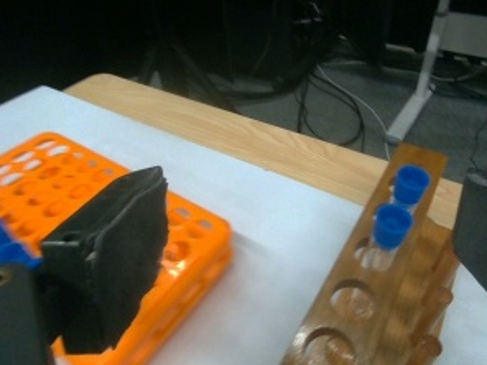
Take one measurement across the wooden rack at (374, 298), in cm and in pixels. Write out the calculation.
Real size ≈ 6.0 cm
Edge pixels: (343, 249), (446, 305)
Size in the image = √((446 - 343)² + (305 - 249)²) = 117 px
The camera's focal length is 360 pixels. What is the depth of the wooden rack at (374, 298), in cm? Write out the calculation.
Depth = focal length × real size / size in the image = 360 × 6.0 / 117 = 18.5 cm
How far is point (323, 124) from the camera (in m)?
1.552
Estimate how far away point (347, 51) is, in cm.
206.9
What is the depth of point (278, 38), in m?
1.513
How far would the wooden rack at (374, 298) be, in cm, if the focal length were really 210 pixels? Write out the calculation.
Depth = focal length × real size / size in the image = 210 × 6.0 / 117 = 10.8 cm
